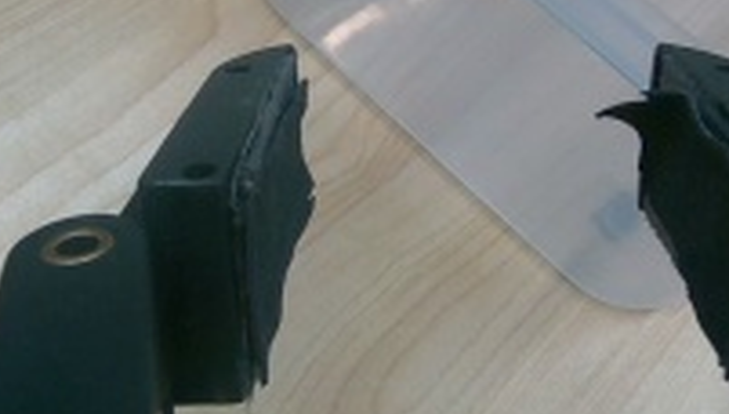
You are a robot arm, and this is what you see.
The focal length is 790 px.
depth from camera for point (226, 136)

8.8 cm

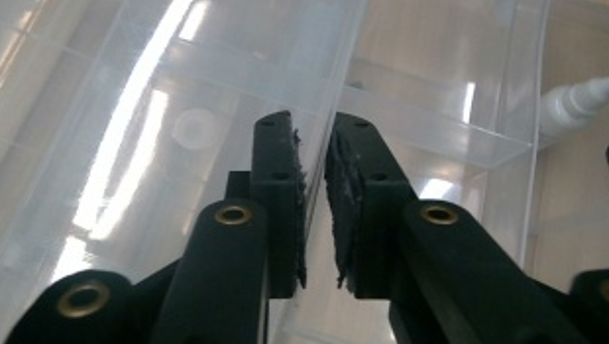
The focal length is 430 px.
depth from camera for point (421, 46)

33.5 cm

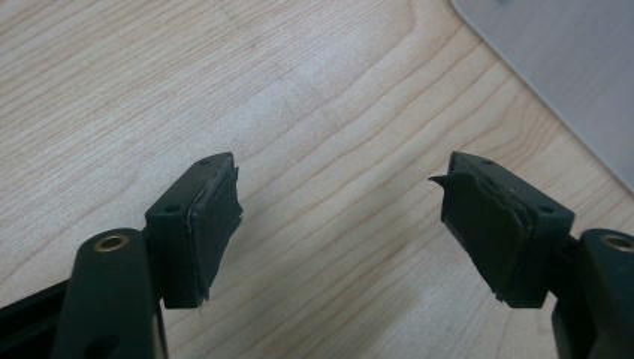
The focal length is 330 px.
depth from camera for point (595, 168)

13.0 cm

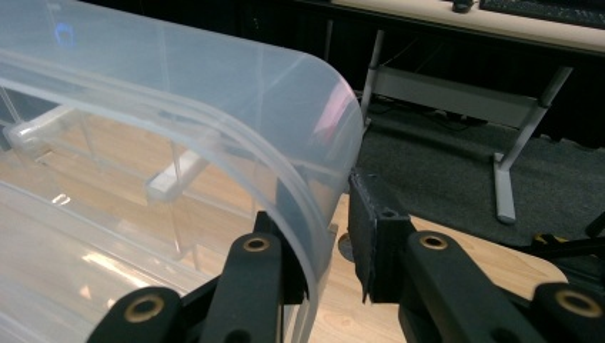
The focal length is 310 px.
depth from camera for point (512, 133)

187.2 cm

